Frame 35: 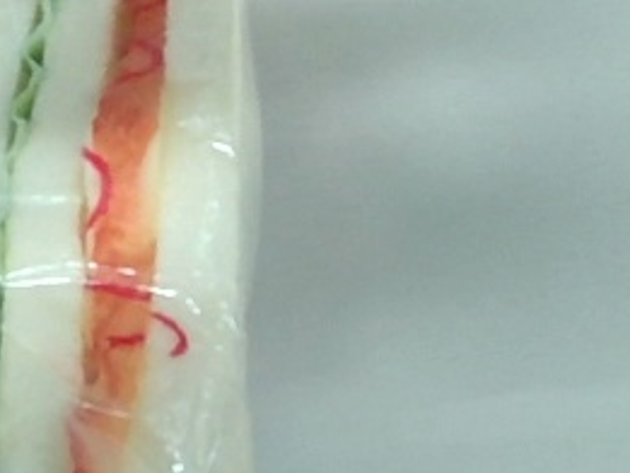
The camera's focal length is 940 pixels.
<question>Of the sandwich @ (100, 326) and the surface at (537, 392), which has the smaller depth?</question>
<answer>the sandwich @ (100, 326)</answer>
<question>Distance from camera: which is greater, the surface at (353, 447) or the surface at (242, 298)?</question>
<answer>the surface at (353, 447)</answer>
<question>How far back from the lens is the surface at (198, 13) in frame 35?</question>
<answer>15.1cm</answer>
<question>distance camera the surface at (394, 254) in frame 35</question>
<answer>29.9cm</answer>
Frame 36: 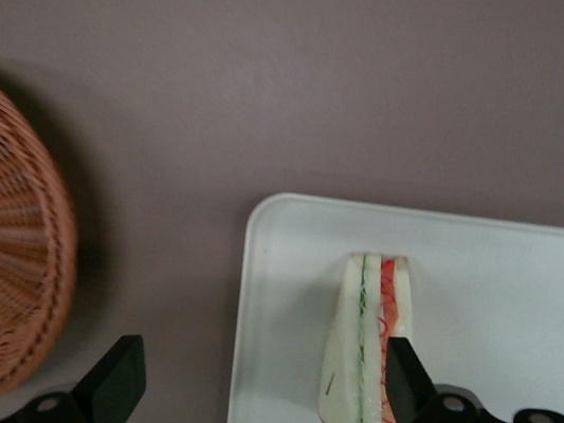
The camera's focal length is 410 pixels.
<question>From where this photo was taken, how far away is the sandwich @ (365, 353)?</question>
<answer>28.9cm</answer>
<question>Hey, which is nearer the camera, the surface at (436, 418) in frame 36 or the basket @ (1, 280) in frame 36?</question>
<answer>the surface at (436, 418) in frame 36</answer>
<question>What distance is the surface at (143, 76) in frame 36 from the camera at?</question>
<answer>33.1cm</answer>
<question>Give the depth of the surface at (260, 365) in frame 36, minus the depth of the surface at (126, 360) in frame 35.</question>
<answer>23.8cm</answer>
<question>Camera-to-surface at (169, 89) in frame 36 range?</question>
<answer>33.1cm</answer>
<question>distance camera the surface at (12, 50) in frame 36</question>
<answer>33.5cm</answer>
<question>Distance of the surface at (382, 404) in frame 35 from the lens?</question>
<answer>31.9cm</answer>
